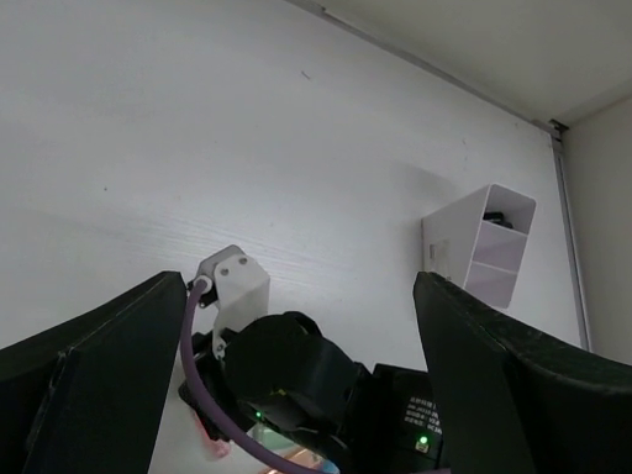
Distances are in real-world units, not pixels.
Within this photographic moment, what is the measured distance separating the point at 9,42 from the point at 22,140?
0.362 ft

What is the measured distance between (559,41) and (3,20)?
31.39 inches

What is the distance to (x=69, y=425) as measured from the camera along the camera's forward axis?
81mm

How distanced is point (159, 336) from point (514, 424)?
0.088 m

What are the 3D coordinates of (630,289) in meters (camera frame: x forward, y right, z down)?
(0.854, 0.561, 0.093)

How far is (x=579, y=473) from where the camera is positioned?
0.062 meters

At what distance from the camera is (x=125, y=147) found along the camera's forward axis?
1.721ft

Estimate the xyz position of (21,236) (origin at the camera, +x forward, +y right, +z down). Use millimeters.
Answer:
(450, -276, -1)

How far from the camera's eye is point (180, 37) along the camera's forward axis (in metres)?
0.599

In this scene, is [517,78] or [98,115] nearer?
[98,115]

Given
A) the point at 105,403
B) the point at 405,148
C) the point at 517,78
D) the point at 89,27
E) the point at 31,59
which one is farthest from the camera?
the point at 517,78

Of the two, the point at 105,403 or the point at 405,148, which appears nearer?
the point at 105,403

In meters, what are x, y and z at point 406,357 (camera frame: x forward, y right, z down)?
(0.639, 0.120, 0.159)

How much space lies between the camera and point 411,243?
2.299 ft

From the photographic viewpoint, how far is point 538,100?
0.944m

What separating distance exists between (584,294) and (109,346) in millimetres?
983

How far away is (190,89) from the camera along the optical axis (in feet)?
1.921

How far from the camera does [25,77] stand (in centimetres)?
49.0

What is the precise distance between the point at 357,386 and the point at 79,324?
245 millimetres

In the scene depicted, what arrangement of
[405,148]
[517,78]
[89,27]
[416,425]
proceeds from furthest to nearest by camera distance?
1. [517,78]
2. [405,148]
3. [89,27]
4. [416,425]

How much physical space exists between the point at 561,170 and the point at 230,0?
72.0 centimetres

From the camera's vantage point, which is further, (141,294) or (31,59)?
(31,59)

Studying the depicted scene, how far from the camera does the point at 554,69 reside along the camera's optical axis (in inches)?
33.80
